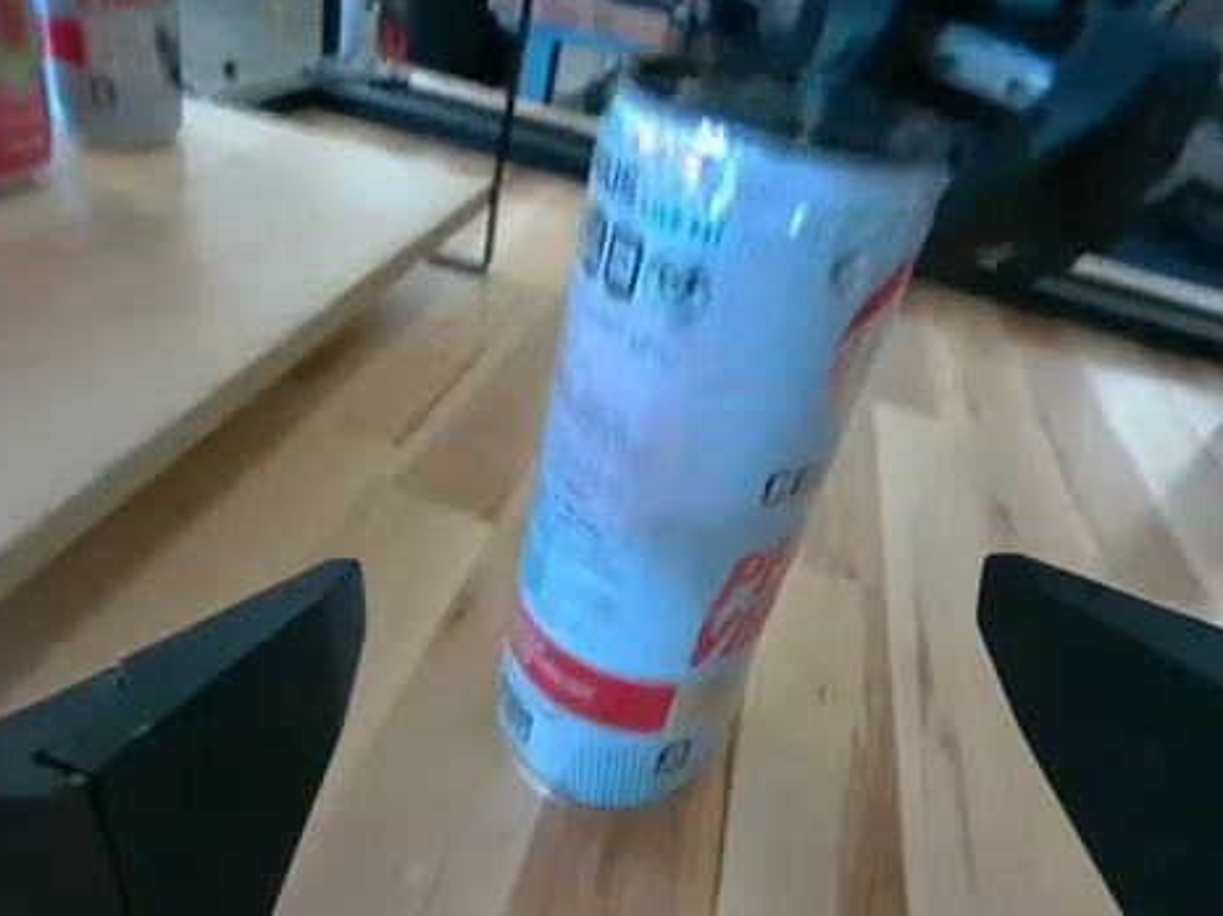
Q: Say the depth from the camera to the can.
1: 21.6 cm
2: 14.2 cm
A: 2
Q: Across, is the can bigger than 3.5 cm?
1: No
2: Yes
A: 2
